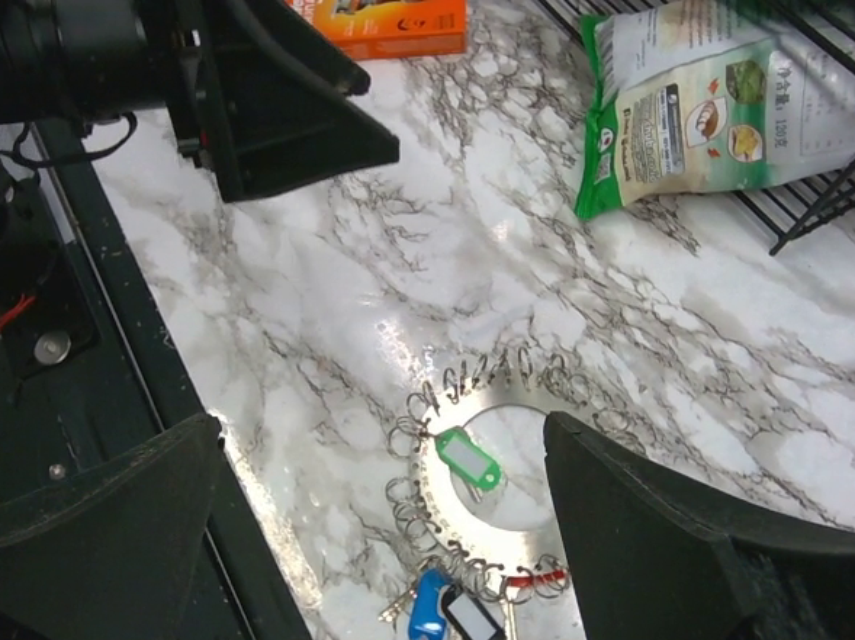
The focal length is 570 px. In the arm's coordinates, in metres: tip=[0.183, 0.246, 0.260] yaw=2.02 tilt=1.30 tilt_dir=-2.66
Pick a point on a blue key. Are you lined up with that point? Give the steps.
Blue key: pixel (427, 610)
Going straight down, the gripper lands at: (430, 535)
Error right in the image: about -0.002 m
Error up in the image: about -0.044 m
Image right, in the arm's axes = (cos(yaw), sin(yaw)) = (cos(2.02), sin(2.02)) = (-0.434, 0.901)
Image up, in the arm's axes = (-sin(yaw), cos(yaw)) = (-0.901, -0.434)
Move = error right * image right + error up * image up = -0.002 * (-0.434, 0.901) + (-0.044) * (-0.901, -0.434) = (0.041, 0.017) m
Goal = tip + move = (0.183, 0.246) + (0.041, 0.017) = (0.224, 0.263) m
Length of the move = sqrt(0.041^2 + 0.017^2) = 0.044 m
Lined up (within 0.02 m)? 0.044 >= 0.02, so no
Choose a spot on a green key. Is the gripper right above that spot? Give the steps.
Green key: pixel (466, 457)
Going straight down, the gripper lands at: (430, 535)
Error right in the image: about 0.027 m
Error up in the image: about 0.050 m
Image right, in the arm's axes = (cos(yaw), sin(yaw)) = (cos(2.02), sin(2.02)) = (-0.434, 0.901)
Image up, in the arm's axes = (-sin(yaw), cos(yaw)) = (-0.901, -0.434)
Move = error right * image right + error up * image up = 0.027 * (-0.434, 0.901) + 0.050 * (-0.901, -0.434) = (-0.057, 0.003) m
Goal = tip + move = (0.183, 0.246) + (-0.057, 0.003) = (0.126, 0.249) m
Length of the move = sqrt((-0.057)^2 + 0.003^2) = 0.057 m
Lined up (within 0.02 m)? 0.057 >= 0.02, so no
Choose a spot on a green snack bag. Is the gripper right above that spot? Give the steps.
Green snack bag: pixel (688, 116)
Going straight down, the gripper lands at: (430, 535)
Error right in the image: about 0.186 m
Error up in the image: about 0.258 m
Image right, in the arm's axes = (cos(yaw), sin(yaw)) = (cos(2.02), sin(2.02)) = (-0.434, 0.901)
Image up, in the arm's axes = (-sin(yaw), cos(yaw)) = (-0.901, -0.434)
Move = error right * image right + error up * image up = 0.186 * (-0.434, 0.901) + 0.258 * (-0.901, -0.434) = (-0.313, 0.056) m
Goal = tip + move = (0.183, 0.246) + (-0.313, 0.056) = (-0.130, 0.302) m
Length of the move = sqrt((-0.313)^2 + 0.056^2) = 0.318 m
Lined up (within 0.02 m)? 0.318 >= 0.02, so no
